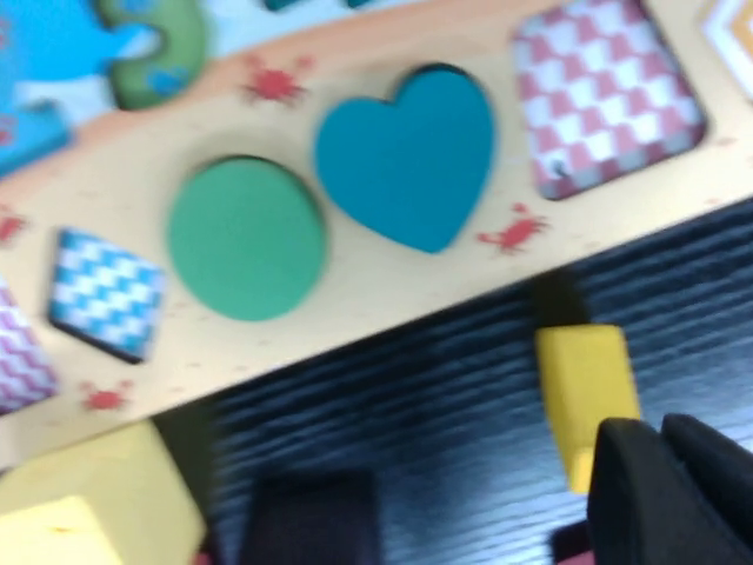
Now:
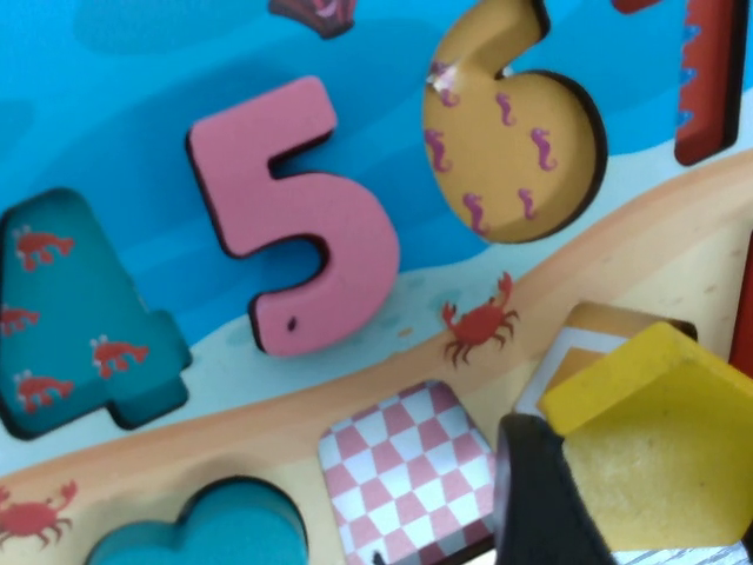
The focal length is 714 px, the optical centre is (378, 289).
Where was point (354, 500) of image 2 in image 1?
[541, 108]
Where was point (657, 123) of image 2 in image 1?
out of view
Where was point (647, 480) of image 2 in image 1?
out of view
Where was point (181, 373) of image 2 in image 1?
out of view
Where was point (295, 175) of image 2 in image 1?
out of view
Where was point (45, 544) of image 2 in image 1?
[285, 108]
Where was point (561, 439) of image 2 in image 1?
on the gripper
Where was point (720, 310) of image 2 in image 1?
out of view
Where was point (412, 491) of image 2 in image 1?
[596, 104]
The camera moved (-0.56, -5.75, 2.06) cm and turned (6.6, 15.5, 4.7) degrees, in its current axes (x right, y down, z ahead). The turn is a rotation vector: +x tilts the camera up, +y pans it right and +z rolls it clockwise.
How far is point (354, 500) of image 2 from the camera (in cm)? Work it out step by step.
Match in image 1: (541, 108)
Lens distortion: small
Corrected for the turn = (541, 108) rotated by (-6.6, -15.5, -4.7) degrees = (332, 192)
Shift in y = 192 − 500 = -308 px
Pixels from centre = 192 − 289 = -97 px
Depth = (focal length × move down − pixels from centre × move ahead) ÷ shift = (714 × (-5.75) − (-97) × 2.06) ÷ (-308) = (-4105.5 − (-199.82)) ÷ (-308) = -3905.68 ÷ (-308) = 12.7 cm
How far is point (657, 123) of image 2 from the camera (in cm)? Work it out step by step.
Match in image 1: out of view, so can't triangulate
Depth by eye ≈ 12.1 cm
